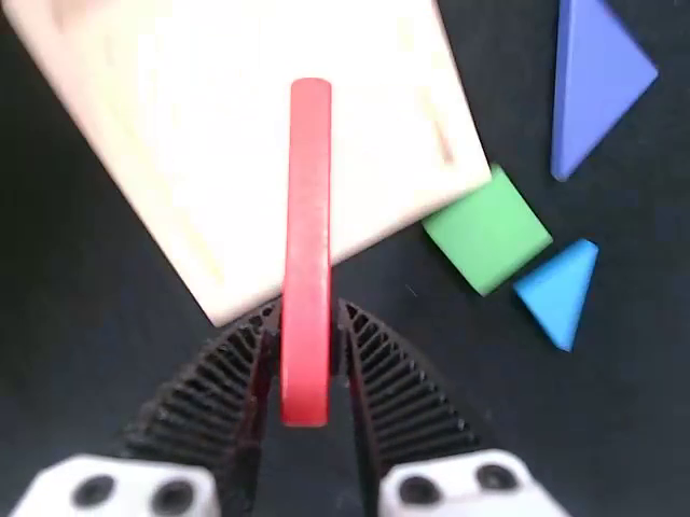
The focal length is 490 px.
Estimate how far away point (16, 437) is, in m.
0.21
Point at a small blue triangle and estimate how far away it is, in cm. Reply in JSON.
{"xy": [552, 291], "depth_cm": 20.3}
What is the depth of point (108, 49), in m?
0.16
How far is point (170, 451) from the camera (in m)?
0.08
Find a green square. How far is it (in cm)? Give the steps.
Pixel: (490, 234)
Endpoints: (451, 261), (524, 202)
Size in pixels = √((524 − 451)² + (261 − 202)²) = 94 px
Actual size ≈ 3.6 cm
Distance = focal length × actual size ÷ size in pixels = 490 × 3.6 ÷ 94 = 18.8 cm
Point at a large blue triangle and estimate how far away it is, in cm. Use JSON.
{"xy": [605, 70], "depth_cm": 18.2}
